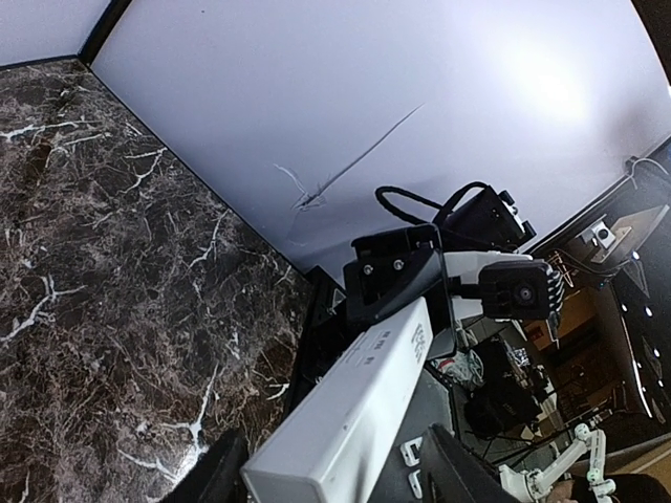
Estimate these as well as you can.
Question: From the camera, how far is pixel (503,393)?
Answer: Depth: 295.7 centimetres.

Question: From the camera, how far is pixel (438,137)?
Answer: Depth: 64.4 centimetres.

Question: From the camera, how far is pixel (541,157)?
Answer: Depth: 63.1 centimetres.

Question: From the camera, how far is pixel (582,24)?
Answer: Depth: 48.1 centimetres.

